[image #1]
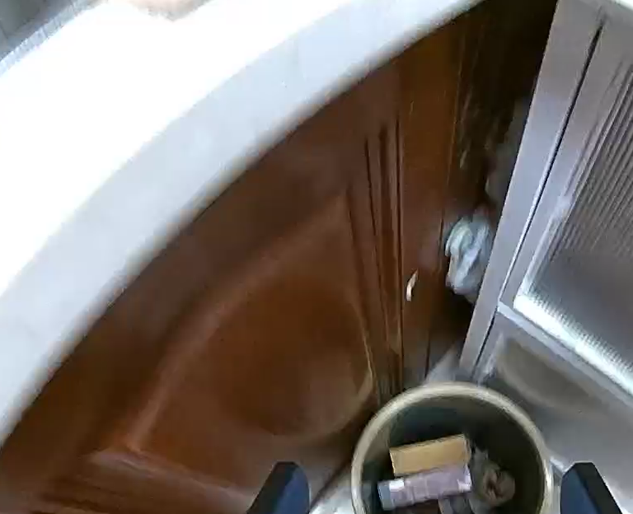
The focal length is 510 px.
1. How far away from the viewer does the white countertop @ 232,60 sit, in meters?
Looks like 0.129 m.
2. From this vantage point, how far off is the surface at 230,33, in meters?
About 0.136 m from the camera.
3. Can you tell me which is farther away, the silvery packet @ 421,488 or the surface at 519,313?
Farther: the silvery packet @ 421,488
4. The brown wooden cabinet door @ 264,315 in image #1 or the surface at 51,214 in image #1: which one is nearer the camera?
The nearer one is the surface at 51,214 in image #1.
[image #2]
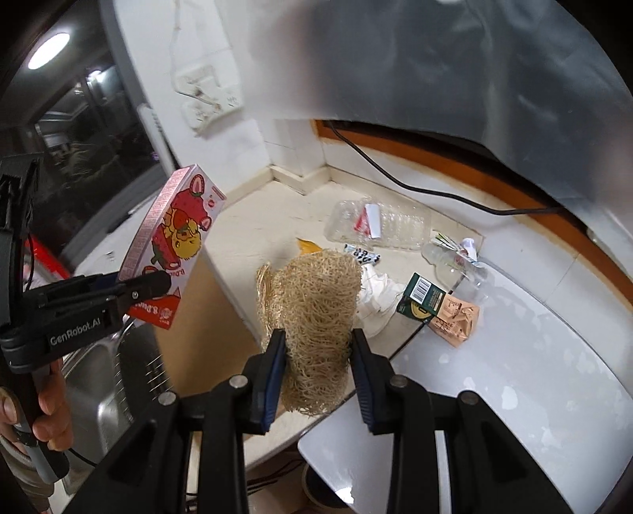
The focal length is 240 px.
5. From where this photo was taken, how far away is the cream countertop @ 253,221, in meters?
Approximately 0.531 m.
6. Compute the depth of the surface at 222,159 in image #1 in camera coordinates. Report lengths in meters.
The camera is 0.142 m from the surface at 222,159 in image #1.
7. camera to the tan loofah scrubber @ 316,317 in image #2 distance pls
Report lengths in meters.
I'd say 0.100 m.
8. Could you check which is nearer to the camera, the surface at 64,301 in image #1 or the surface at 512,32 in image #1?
That would be the surface at 64,301 in image #1.
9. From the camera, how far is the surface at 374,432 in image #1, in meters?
Looks like 0.557 m.
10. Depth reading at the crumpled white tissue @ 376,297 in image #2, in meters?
Approximately 0.301 m.
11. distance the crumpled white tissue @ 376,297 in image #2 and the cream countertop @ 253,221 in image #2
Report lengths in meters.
I get 0.350 m.
